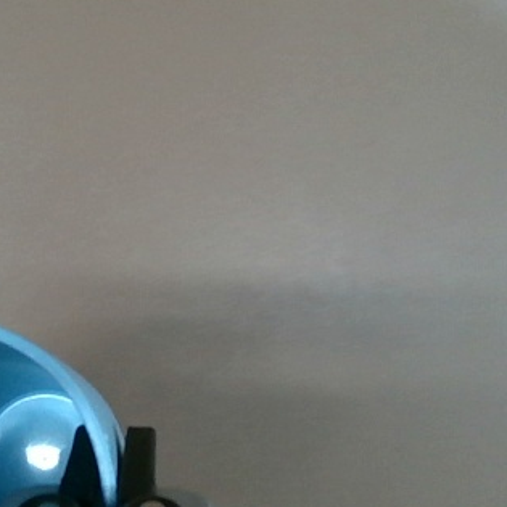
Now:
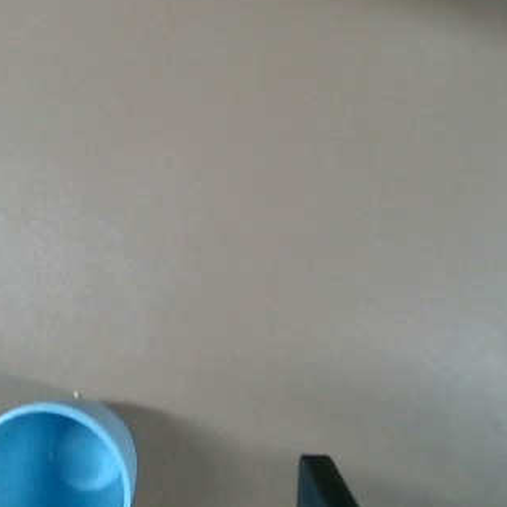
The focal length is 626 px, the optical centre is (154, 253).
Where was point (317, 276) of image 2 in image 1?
[83, 146]
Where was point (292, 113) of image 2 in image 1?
out of view
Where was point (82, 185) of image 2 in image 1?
out of view
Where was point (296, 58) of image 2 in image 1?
out of view
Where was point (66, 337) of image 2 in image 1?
out of view
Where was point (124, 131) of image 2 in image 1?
out of view
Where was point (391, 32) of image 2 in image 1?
out of view
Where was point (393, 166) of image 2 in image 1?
out of view
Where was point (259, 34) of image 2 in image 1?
out of view
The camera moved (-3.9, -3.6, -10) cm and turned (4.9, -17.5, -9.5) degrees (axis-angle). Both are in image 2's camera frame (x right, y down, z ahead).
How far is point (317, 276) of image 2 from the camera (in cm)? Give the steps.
In image 1: (83, 146)
Lens distortion: small
Without the rotation = (83, 146) rotated by (-4.9, 17.5, 9.5) degrees = (289, 205)
Parallax in y = 205 - 276 = -71 px
Pixels from centre = 205 - 253 = -48 px
Depth = (focal length * move down - pixels from centre * move ahead) / parallax = (626 * (-3.6) - (-48) * (-10)) / (-71) = (-2253.6 - 480) / (-71) = -2733.6 / (-71) = 38.5 cm
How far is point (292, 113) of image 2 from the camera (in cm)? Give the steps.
In image 1: out of view, so can't triangulate
Estimated depth ~ 39.6 cm
